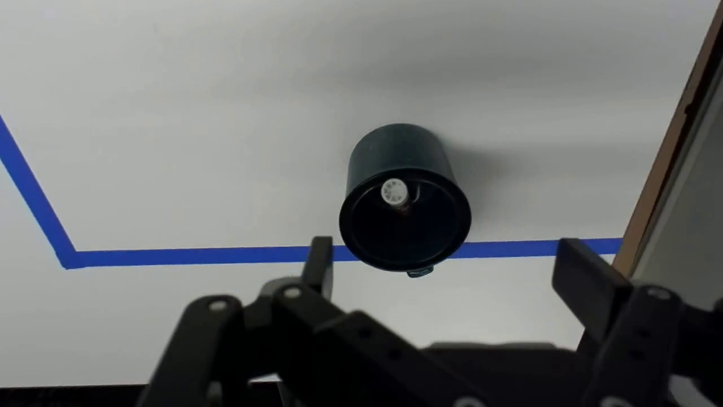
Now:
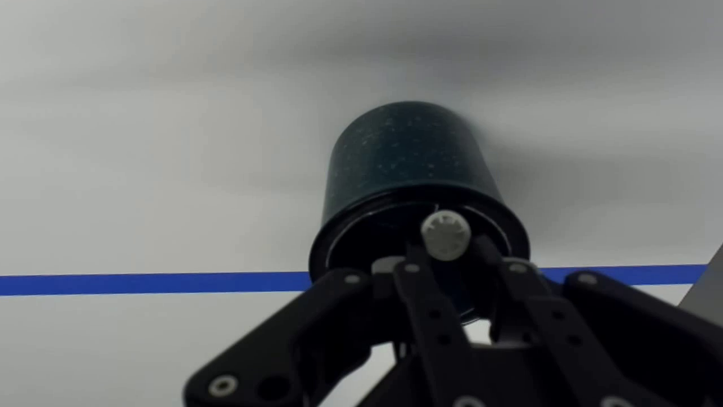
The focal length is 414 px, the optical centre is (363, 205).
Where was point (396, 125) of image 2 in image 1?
[389, 137]
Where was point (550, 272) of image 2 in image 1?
[508, 244]
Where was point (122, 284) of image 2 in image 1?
[199, 257]
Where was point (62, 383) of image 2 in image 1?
[142, 343]
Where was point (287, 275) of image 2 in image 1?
hidden
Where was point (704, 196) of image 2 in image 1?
[607, 184]
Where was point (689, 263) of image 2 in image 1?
[609, 237]
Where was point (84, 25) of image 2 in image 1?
[200, 81]
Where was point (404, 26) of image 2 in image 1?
[393, 77]
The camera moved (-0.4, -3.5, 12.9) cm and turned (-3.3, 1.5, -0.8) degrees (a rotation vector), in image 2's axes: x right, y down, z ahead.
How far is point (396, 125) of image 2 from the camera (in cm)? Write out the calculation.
Same point in image 1: (389, 137)
Lens distortion: small
Corrected for the turn = (389, 137) rotated by (3.3, -1.5, 0.8) degrees = (379, 113)
Shift in x = 379 - 396 = -17 px
Pixels from centre = 379 - 363 = 16 px
Depth = (focal length × move right - pixels from centre × move ahead) / shift = (414 × (-0.4) - 16 × 12.9) / (-17) = (-165.6 - 206.4) / (-17) = -372 / (-17) = 21.9 cm
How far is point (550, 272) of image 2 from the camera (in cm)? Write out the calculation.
Same point in image 1: (508, 244)
Lens distortion: small
Corrected for the turn = (508, 244) rotated by (3.3, -1.5, 0.8) degrees = (495, 222)
Shift in x = 495 - 550 = -55 px
Pixels from centre = 495 - 363 = 132 px
Depth = (focal length × move right - pixels from centre × move ahead) / shift = (414 × (-0.4) - 132 × 12.9) / (-55) = (-165.6 - 1702.8) / (-55) = -1868.4 / (-55) = 34.0 cm
